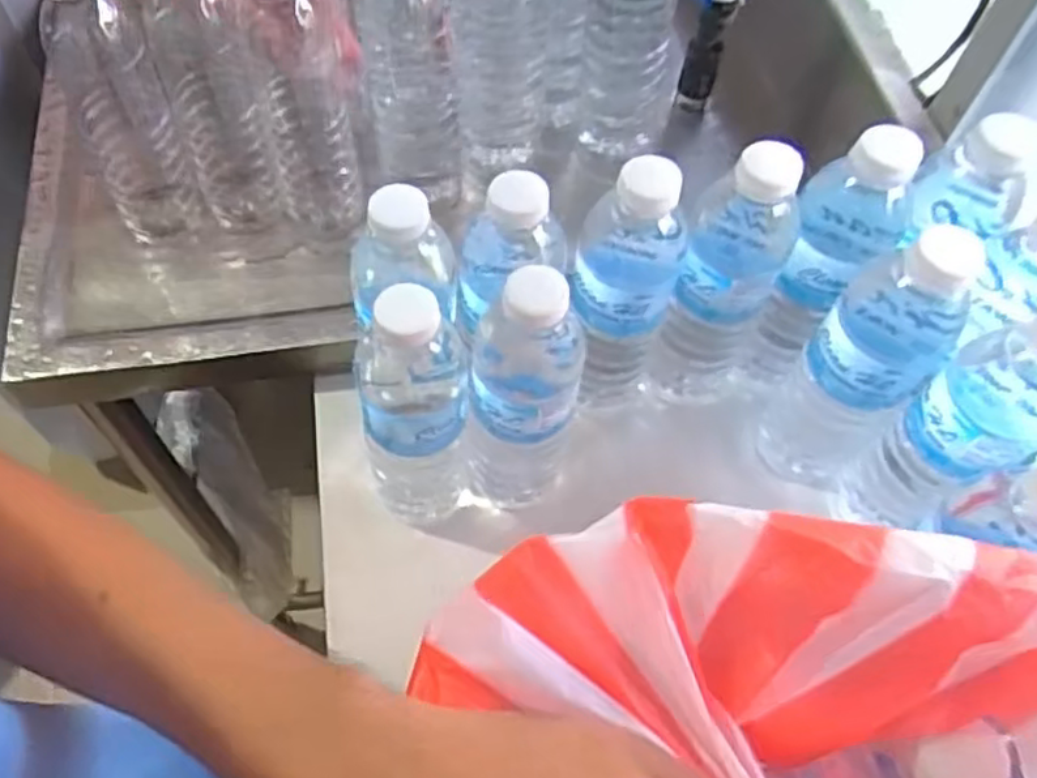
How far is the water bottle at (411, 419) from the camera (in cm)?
49.4
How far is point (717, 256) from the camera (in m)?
0.49
